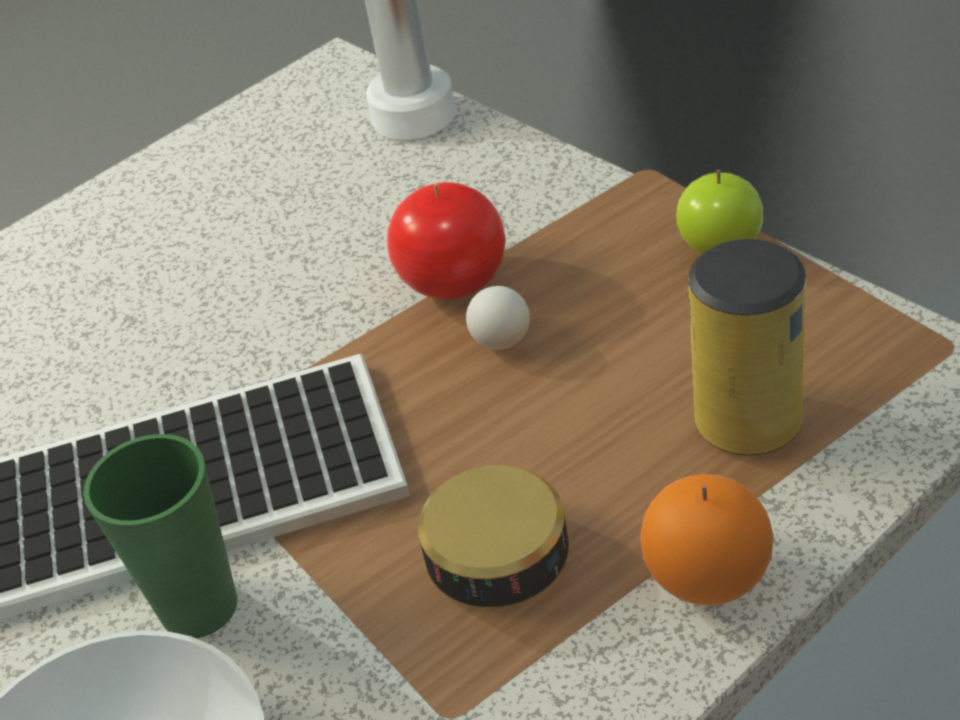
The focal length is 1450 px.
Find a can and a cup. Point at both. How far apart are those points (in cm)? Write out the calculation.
Can: at (494, 536), depth ≈ 81.7 cm
Cup: at (169, 540), depth ≈ 77.0 cm
Offset in the image plane ≈ 17.3 cm
Depth offset = 81.7 - 77.0 = 4.7 cm
Straight-line distance = sqrt(offset in the image plane^2 + depth offset^2) = sqrt(17.3^2 + 4.7^2) = 17.9 cm
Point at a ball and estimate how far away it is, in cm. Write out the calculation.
Pixel: (498, 317)
Edges: (476, 340), (519, 296)
Size in the image = sqrt((519 - 476)^2 + (340 - 296)^2) = 62 px
Real size ≈ 4.1 cm
Distance from the camera = focal length * real size / size in the image = 1450 * 4.1 / 62 = 95.9 cm
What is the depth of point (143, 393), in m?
1.002
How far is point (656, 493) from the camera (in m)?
0.871
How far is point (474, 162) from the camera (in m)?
1.153
